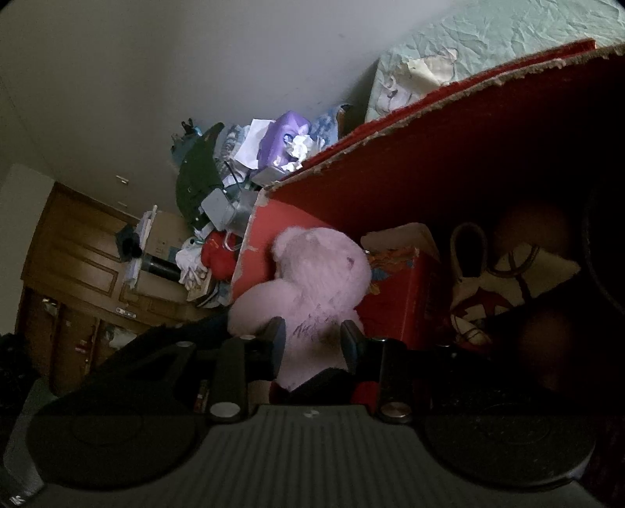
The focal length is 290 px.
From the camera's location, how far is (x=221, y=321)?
0.161m

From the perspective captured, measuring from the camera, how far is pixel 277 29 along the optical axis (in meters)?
0.451

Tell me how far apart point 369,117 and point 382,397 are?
42.5cm

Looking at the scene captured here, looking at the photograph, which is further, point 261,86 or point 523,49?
point 261,86

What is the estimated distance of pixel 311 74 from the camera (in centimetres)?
56.0

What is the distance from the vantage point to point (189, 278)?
78.9 centimetres

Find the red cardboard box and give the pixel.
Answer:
[390,156]

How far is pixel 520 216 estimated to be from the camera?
0.427 feet

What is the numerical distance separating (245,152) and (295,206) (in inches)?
16.14

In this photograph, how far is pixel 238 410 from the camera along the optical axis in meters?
0.056

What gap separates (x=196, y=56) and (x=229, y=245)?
0.474m

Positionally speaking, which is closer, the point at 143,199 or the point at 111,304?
the point at 143,199

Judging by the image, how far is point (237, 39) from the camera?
0.487 meters

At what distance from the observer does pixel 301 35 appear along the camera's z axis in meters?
0.461

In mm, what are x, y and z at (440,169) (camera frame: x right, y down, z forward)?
(72, -49, 149)

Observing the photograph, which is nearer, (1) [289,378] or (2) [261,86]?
(1) [289,378]

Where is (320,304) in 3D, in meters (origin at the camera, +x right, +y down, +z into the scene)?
(0.004, 0.027, 0.161)

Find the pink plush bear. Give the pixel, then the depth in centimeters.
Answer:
[312,281], 16.3 centimeters

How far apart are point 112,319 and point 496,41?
281.2cm
